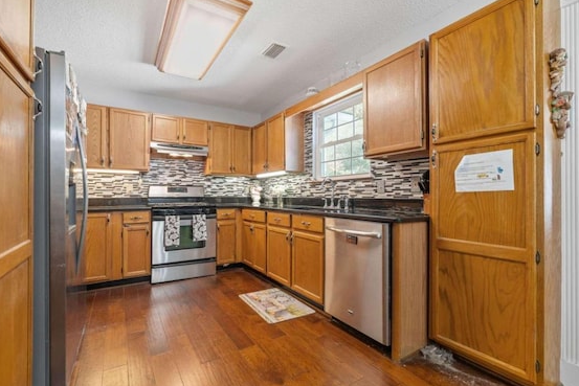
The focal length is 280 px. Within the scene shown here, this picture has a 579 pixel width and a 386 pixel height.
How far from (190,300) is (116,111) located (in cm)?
256

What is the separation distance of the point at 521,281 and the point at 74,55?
4.10m

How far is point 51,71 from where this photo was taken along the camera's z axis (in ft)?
4.38

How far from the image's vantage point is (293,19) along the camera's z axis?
230 centimetres

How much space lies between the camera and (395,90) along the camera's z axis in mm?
2212

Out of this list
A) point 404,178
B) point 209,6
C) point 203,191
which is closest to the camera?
point 209,6

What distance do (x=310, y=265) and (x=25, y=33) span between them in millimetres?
2341

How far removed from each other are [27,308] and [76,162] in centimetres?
92

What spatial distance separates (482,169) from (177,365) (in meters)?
2.18

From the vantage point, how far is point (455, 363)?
1813 mm

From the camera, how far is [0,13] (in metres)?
0.88

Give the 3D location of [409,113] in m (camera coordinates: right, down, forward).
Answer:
(0.88, -0.58, 2.11)

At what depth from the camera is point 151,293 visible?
301 cm

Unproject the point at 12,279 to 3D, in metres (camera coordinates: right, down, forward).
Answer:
(-1.00, 0.31, 0.99)

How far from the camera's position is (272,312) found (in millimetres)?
2506

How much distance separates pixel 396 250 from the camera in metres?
1.84

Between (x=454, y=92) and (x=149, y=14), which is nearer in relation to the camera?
(x=454, y=92)

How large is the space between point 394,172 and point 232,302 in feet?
6.44

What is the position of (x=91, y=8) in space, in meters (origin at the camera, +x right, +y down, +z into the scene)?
(-1.52, -1.41, 2.14)

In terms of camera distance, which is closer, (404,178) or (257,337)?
(257,337)

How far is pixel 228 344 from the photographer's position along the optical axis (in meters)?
1.98

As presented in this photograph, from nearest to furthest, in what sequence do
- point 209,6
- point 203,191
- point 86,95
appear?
point 209,6, point 86,95, point 203,191
